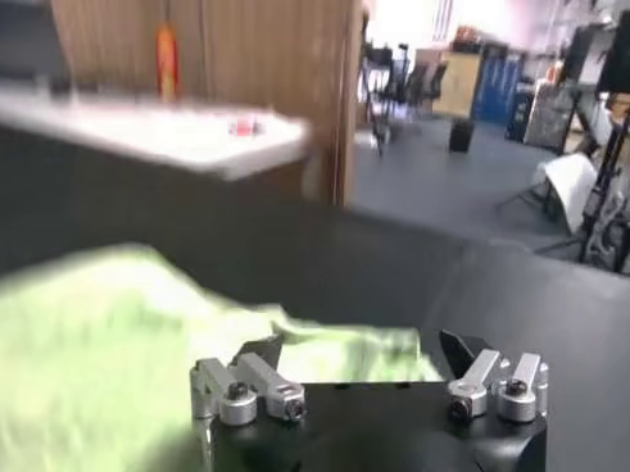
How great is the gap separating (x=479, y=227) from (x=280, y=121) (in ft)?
6.765

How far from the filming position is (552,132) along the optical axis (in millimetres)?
5435

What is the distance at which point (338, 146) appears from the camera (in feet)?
3.875

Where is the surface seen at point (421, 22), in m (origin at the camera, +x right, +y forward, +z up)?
(1.643, 6.420, 3.280)

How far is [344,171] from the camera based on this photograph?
105.2 centimetres

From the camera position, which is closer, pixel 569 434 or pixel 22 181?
pixel 569 434

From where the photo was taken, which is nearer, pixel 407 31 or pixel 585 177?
pixel 585 177

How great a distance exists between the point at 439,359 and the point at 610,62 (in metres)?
2.031

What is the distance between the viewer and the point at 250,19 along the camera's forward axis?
4.612ft

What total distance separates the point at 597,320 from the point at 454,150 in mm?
4981

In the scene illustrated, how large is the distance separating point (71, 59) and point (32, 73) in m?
0.653

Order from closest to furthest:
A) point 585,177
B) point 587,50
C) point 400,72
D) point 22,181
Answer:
point 22,181 → point 587,50 → point 585,177 → point 400,72

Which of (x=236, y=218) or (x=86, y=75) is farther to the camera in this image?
(x=86, y=75)

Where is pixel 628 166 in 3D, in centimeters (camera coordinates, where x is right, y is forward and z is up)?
(228.1, 291.8, 51.0)

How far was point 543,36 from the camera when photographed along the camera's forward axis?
6257 millimetres

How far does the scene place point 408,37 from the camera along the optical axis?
6543 millimetres

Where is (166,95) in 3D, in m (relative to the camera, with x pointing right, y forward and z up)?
(-0.474, 1.387, 0.449)

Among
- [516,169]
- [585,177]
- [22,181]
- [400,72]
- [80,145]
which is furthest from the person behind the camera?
[400,72]

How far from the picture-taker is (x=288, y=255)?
17.18 inches

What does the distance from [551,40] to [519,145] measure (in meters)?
2.090

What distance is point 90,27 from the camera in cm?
184.6

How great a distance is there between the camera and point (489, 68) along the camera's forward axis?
6669mm

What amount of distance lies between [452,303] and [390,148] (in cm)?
462.5
